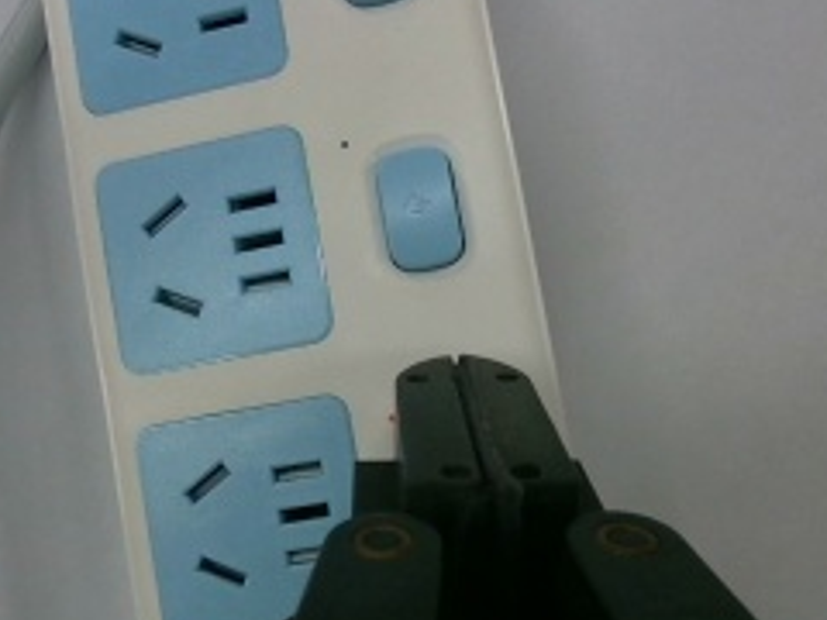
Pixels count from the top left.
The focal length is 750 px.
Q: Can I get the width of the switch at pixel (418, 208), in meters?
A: About 0.011 m across.
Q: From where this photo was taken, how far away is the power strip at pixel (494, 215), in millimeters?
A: About 112 mm.
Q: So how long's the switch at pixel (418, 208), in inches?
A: I'd put the switch at pixel (418, 208) at 0.7 in.
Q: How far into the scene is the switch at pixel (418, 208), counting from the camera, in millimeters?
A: Looks like 112 mm.
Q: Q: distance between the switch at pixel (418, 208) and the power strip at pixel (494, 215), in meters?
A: Estimated: 0.011 m.
